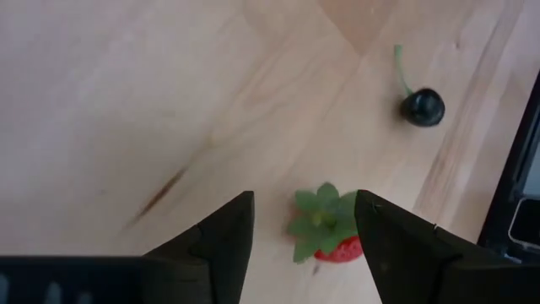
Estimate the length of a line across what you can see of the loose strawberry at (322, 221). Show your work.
Actual size ≈ 3.7 cm
Edge pixels: (319, 186), (326, 261)
Size in the image = √((326 − 319)² + (261 − 186)²) = 75 px
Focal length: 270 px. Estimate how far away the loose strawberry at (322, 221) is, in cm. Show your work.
Distance = focal length × actual size / size in the image = 270 × 3.7 / 75 = 13.3 cm
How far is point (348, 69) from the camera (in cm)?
15.2
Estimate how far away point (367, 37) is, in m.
0.159
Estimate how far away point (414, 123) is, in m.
0.165
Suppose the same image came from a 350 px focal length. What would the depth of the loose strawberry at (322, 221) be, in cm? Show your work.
Distance = focal length × actual size / size in the image = 350 × 3.7 / 75 = 17.3 cm
